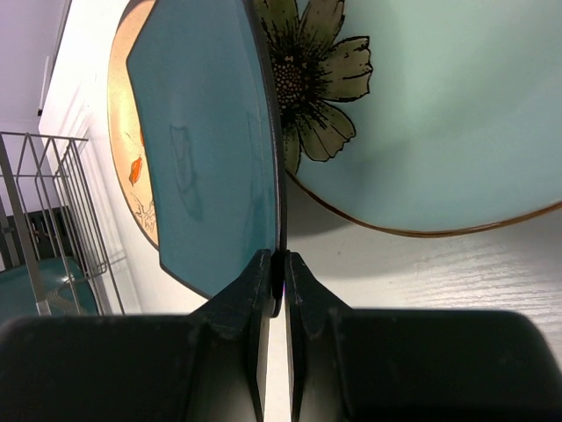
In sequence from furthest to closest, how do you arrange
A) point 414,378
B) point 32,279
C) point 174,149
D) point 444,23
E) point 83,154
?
point 83,154 → point 32,279 → point 174,149 → point 444,23 → point 414,378

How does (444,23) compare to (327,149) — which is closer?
(444,23)

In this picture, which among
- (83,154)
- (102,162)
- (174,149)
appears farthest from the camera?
(83,154)

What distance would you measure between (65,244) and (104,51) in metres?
0.393

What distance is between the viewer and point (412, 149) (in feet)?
0.486

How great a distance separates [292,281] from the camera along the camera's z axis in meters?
0.105

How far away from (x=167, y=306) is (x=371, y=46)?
38.1cm

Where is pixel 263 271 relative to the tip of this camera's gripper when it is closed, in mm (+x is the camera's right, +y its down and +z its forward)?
(-5, 0, -29)

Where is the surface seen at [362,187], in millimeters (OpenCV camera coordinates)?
(40, -10, 166)

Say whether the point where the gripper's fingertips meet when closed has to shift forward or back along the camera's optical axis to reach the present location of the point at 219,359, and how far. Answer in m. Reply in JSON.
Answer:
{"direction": "back", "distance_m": 0.102}

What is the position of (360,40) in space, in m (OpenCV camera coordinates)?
(0.038, -0.077, 0.158)

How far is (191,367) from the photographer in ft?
0.124

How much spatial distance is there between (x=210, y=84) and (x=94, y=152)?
416 millimetres

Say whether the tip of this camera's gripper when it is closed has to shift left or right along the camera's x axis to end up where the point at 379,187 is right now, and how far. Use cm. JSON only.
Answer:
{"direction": "right", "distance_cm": 4.7}

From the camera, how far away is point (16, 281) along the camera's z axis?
0.559 m

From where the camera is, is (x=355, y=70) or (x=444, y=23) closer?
(x=444, y=23)

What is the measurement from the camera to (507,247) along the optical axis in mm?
145

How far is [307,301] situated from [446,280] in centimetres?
10.9

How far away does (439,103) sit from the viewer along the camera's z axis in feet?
0.452

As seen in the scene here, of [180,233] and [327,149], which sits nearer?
[327,149]

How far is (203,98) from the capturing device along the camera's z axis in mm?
186

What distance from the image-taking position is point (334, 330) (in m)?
0.039

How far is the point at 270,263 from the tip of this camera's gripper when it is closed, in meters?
0.013

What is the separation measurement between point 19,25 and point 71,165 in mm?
227

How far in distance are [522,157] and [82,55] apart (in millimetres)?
543

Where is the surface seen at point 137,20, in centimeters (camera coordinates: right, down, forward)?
(-10.7, -14.4, 26.1)

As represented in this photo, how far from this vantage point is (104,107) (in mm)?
450
